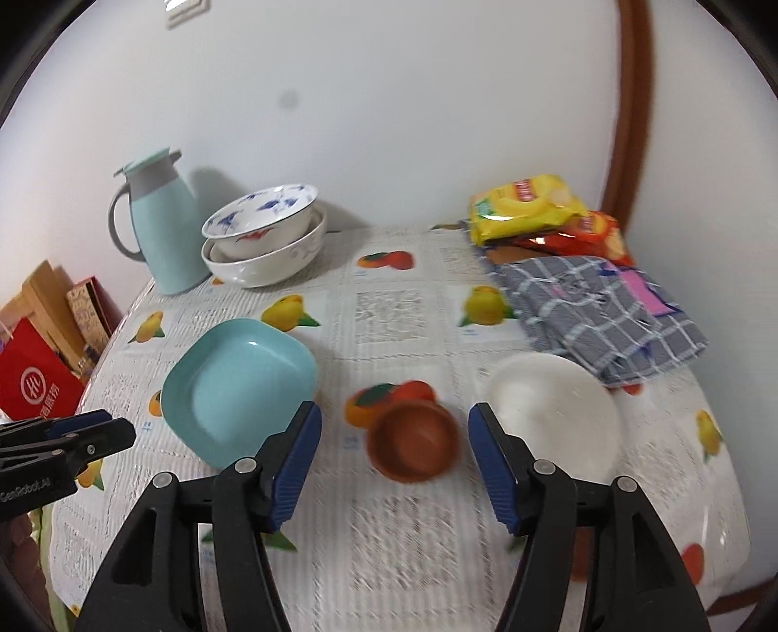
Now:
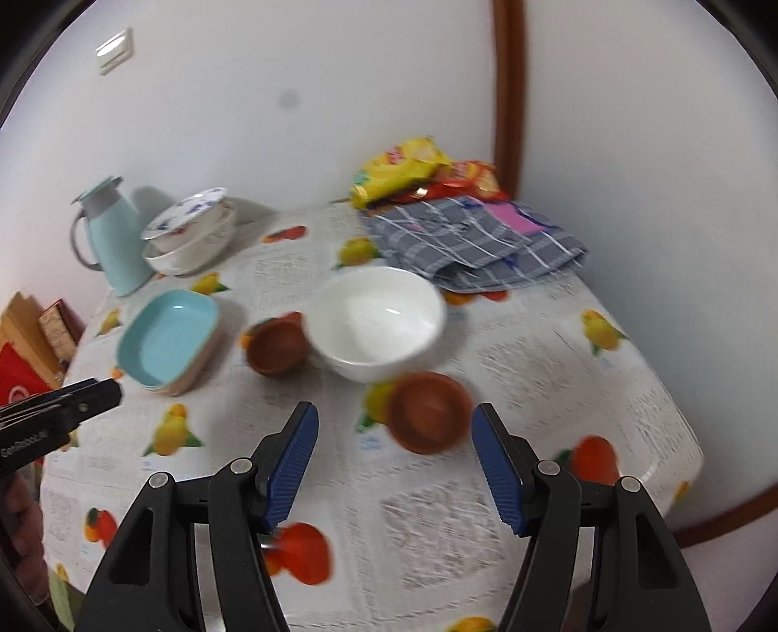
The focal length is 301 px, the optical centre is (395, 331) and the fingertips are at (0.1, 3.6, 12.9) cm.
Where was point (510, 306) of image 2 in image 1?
[642, 401]
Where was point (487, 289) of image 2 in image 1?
[628, 382]
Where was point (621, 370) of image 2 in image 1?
[718, 476]
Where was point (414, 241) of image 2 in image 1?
[573, 319]
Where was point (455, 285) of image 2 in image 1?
[605, 378]
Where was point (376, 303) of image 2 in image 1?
[546, 400]
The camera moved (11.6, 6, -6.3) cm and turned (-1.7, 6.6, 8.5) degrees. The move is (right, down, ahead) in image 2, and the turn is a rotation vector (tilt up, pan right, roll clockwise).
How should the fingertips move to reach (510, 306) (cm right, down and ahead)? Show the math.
Same point in image 1: (642, 401)
Lens distortion: too large to triangulate
Depth by eye ≈ 33.2 cm
Right of the camera ≈ 13.5 cm
Down from the camera ≈ -3.0 cm
From the fingertips = (right, down, depth) − fingertips = (13.5, -3.0, 33.2) − (0.1, 3.6, 12.9) = (13.4, -6.6, 20.3) cm
Between the fingers? no
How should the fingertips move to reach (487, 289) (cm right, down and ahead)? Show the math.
Same point in image 1: (628, 382)
Lens distortion: too large to triangulate
Depth by eye ≈ 33.5 cm
Right of the camera ≈ 10.7 cm
Down from the camera ≈ -5.0 cm
From the fingertips = (right, down, depth) − fingertips = (10.7, -5.0, 33.5) − (0.1, 3.6, 12.9) = (10.6, -8.6, 20.6) cm
Between the fingers? no
